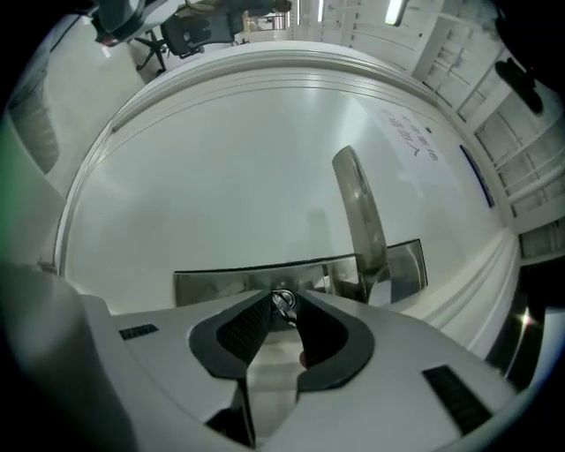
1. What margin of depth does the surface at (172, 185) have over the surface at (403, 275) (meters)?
0.05 metres
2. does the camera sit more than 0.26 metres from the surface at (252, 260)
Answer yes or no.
no
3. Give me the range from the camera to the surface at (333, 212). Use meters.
0.16 metres
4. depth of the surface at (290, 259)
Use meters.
0.14 metres
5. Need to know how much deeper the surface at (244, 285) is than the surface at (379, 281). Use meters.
0.05 metres
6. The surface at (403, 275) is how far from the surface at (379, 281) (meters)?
0.10 metres
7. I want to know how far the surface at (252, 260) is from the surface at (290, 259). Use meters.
0.04 metres
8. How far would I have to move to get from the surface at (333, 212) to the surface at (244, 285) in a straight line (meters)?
0.13 metres
